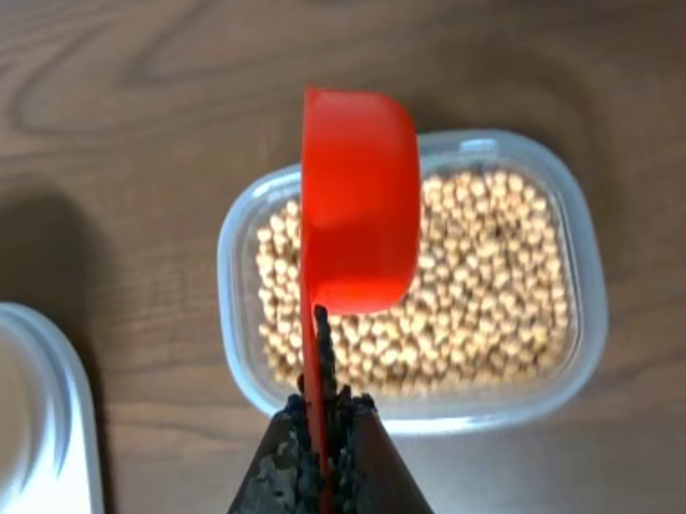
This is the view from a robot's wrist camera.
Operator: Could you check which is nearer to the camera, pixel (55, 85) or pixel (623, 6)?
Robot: Pixel (623, 6).
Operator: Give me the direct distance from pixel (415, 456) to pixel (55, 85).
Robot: ~340 mm
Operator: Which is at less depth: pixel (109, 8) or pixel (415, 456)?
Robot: Pixel (415, 456) is closest.
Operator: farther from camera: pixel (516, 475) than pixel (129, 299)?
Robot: No.
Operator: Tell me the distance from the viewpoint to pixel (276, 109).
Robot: About 345 mm.
